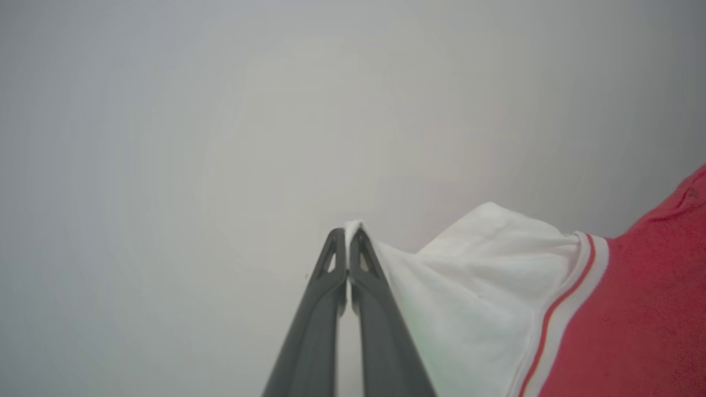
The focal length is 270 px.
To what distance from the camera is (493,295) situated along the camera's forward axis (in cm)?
22.8
